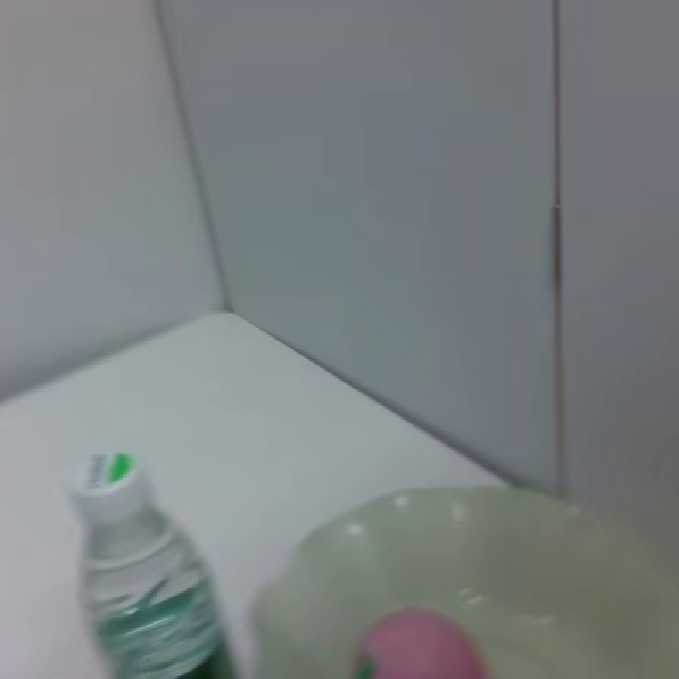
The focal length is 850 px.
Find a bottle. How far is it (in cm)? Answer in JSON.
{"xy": [149, 607], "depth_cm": 36.8}
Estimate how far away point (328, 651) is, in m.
0.449
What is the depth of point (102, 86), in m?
0.735
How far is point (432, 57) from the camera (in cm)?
47.5
